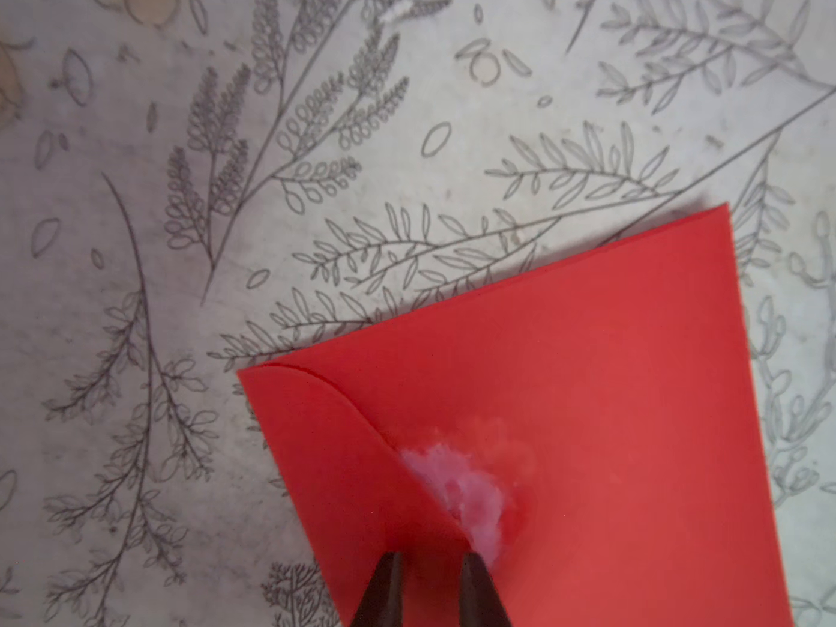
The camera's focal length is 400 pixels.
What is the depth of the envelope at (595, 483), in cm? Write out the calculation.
Physical span ≈ 10.6 cm
Edge pixels: (323, 577), (759, 427)
Span in pixels = √((759 − 323)² + (577 − 427)²) = 461 px
Distance = focal length × physical span / span in pixels = 400 × 10.6 / 461 = 9.2 cm
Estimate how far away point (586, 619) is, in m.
0.097
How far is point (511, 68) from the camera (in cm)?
8.0
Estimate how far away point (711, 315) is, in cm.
8.8
